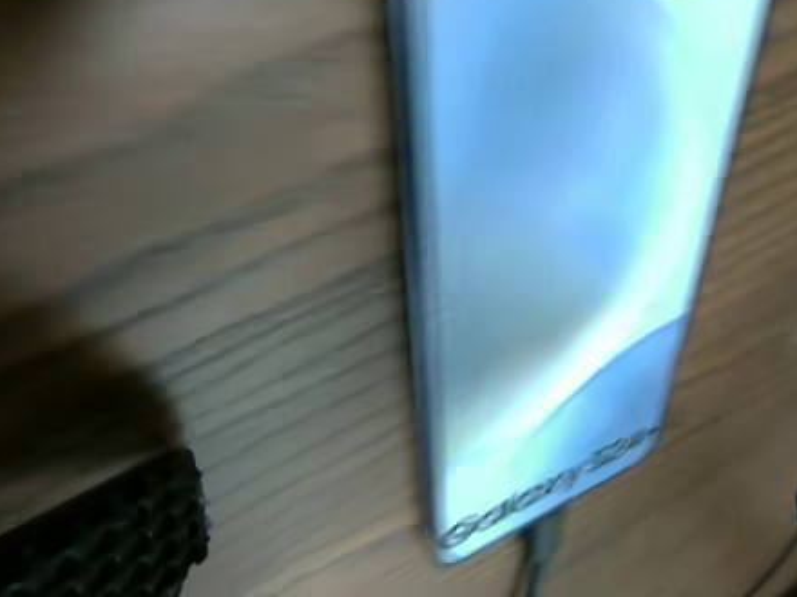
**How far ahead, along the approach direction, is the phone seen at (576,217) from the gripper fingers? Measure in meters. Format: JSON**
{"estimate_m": 0.035}

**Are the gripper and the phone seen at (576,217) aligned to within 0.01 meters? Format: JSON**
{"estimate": false}

